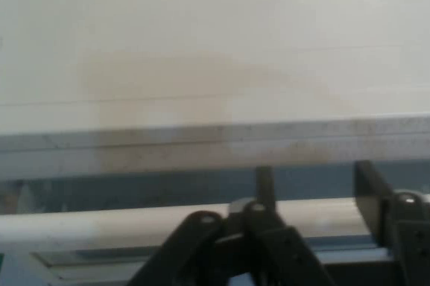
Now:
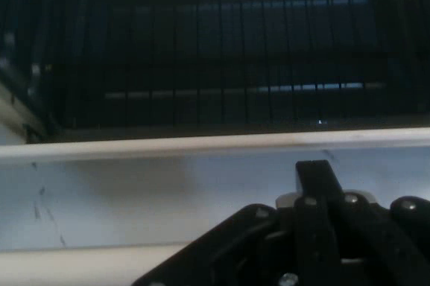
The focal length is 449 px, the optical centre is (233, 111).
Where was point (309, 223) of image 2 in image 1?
on the gripper
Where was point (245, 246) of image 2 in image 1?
moved
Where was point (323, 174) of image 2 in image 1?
on the gripper
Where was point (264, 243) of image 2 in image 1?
moved
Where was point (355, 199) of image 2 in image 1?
on the gripper
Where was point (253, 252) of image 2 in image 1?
moved
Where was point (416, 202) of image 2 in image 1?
on the gripper
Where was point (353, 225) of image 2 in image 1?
on the gripper
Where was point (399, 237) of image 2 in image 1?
on the gripper
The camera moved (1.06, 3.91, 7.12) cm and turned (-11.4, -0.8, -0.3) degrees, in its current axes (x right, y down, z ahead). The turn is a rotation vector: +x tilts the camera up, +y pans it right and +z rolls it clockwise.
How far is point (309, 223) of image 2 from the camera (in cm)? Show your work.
In image 1: it moves with the camera, so can't triangulate
Depth by eye ≈ 11.8 cm
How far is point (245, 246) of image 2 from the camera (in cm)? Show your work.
In image 1: it moved, so can't triangulate
Depth by eye ≈ 12.2 cm
